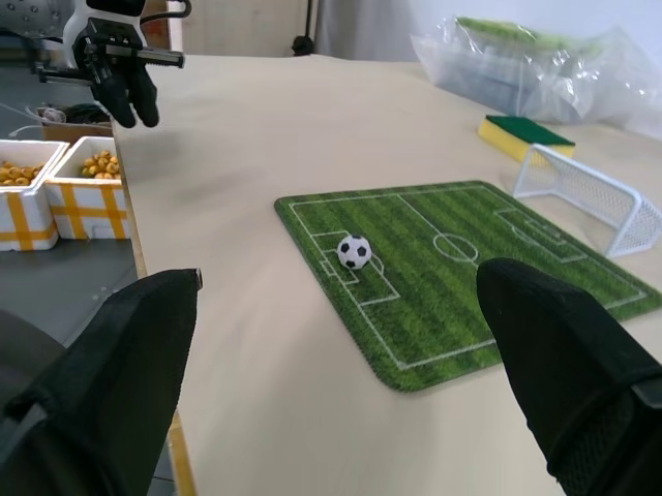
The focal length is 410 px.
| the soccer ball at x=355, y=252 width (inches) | 0.9 |
